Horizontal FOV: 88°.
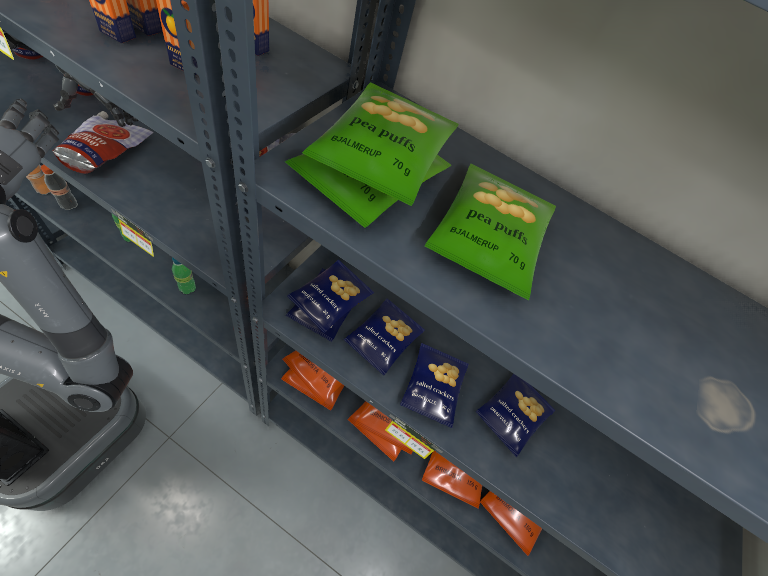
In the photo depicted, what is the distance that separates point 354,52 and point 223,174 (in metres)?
0.347

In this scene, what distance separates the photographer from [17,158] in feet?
1.931

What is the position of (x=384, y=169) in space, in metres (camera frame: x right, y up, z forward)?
(0.001, 0.156, 0.520)

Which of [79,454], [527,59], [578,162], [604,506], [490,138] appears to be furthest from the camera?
[79,454]

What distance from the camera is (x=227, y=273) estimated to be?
2.806 feet

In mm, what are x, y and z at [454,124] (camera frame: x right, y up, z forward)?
(113, 262, 633)

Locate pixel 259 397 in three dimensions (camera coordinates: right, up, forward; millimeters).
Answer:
(-457, -402, 1453)

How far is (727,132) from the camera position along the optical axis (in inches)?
22.54

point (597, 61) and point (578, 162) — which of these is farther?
point (578, 162)

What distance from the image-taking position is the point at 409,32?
71.9 centimetres

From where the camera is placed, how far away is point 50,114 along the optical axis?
1095 mm

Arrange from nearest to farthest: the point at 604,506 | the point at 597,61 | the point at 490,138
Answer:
the point at 597,61 → the point at 490,138 → the point at 604,506

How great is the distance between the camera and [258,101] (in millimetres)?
679

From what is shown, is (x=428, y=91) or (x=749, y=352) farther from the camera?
(x=428, y=91)

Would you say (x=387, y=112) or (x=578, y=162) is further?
(x=578, y=162)

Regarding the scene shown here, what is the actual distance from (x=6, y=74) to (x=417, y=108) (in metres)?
1.290

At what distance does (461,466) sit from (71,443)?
1.310 metres

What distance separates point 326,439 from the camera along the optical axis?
5.307ft

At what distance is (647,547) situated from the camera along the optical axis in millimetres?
838

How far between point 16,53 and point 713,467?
6.231 feet

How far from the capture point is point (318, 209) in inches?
22.70

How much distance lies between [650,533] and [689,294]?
560mm

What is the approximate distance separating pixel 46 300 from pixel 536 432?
0.967 m
